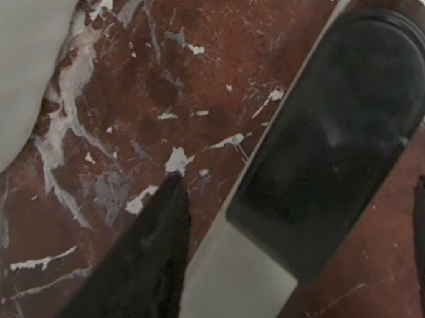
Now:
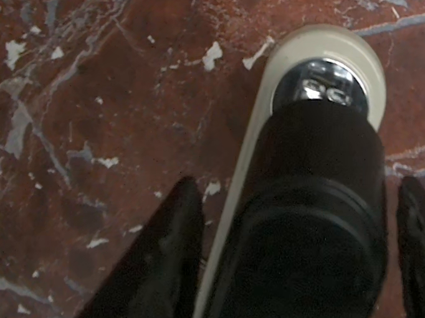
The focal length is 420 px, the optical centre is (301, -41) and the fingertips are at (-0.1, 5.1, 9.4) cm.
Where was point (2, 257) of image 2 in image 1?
[86, 108]
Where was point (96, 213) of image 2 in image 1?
[174, 90]
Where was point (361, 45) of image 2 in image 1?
out of view
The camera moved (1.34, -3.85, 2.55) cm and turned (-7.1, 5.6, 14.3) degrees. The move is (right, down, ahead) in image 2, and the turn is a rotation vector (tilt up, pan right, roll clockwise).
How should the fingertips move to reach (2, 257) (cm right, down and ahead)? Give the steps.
Match in image 1: (86, 108)
Lens distortion: small
With the camera's turn undone = (86, 108) rotated by (7.1, -5.6, -14.3) degrees = (81, 111)
Shift in y = 111 - 257 = -146 px
Pixels from centre = 111 - (-41) = 152 px
Depth = (focal length · move down - pixels from centre · move ahead) / shift = (420 · (-3.85) - 152 · 2.55) / (-146) = (-1617 - 387.6) / (-146) = -2004.6 / (-146) = 13.7 cm
Right of the camera ≈ -9.7 cm
Down from the camera ≈ 9.1 cm
Offset = (right, down, depth) - fingertips = (-9.7, 9.1, 13.7) - (-0.1, 5.1, 9.4) = (-9.6, 4.0, 4.3) cm
If I closed now, would that point be between the fingertips? no
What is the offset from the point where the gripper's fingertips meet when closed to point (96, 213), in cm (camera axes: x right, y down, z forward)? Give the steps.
Match in image 1: (174, 90)
Lens distortion: small
With the camera's turn undone = (174, 90) rotated by (7.1, -5.6, -14.3) degrees = (164, 70)
Shift in y = 70 - 213 = -143 px
Pixels from centre = 70 - (-41) = 111 px
Depth = (focal length · move down - pixels from centre · move ahead) / shift = (420 · (-3.85) - 111 · 2.55) / (-143) = (-1617 - 283.05) / (-143) = -1900.05 / (-143) = 13.3 cm
Right of the camera ≈ -6.5 cm
Down from the camera ≈ 7.5 cm
Offset = (right, down, depth) - fingertips = (-6.5, 7.5, 13.3) - (-0.1, 5.1, 9.4) = (-6.4, 2.4, 3.9) cm
If I closed now, would that point be between the fingertips? no
